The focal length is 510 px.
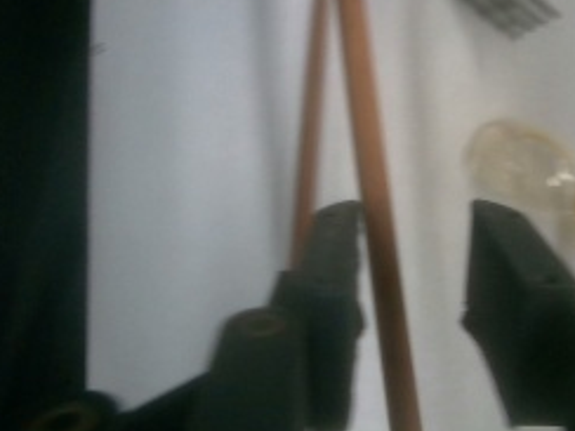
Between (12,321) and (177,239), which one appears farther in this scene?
(12,321)

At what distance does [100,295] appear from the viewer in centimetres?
16.7

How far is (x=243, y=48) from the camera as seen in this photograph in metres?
0.166

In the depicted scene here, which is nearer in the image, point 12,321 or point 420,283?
point 420,283

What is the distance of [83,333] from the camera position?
6.66 inches

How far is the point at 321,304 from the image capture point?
7.5 centimetres

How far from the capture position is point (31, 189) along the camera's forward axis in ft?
0.651

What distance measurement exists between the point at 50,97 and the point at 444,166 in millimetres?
139

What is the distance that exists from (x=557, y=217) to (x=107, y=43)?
0.520 ft

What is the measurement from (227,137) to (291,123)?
2.1 centimetres

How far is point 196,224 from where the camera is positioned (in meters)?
0.167

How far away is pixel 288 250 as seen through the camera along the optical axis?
0.549 ft

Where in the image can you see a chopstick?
[366,161]

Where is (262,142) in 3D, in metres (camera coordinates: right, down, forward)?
(-0.007, -0.023, 0.167)

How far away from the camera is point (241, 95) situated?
166 mm

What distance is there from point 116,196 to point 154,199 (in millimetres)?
11

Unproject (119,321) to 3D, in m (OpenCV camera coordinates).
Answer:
(-0.051, 0.033, 0.167)

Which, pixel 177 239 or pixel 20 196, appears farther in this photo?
pixel 20 196
